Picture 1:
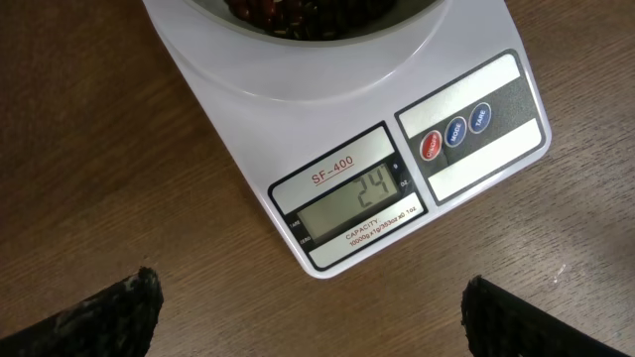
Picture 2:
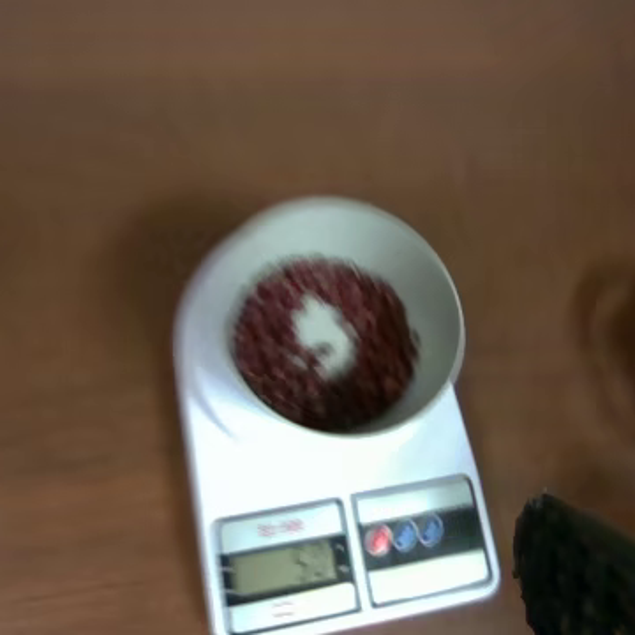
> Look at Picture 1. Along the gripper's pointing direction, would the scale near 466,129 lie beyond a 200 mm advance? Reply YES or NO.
NO.
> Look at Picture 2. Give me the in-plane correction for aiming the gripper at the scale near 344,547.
45 mm right, 161 mm down.
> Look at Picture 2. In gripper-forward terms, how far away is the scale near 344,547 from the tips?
About 140 mm.
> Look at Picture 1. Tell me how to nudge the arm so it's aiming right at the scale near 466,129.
77 mm right, 22 mm up.
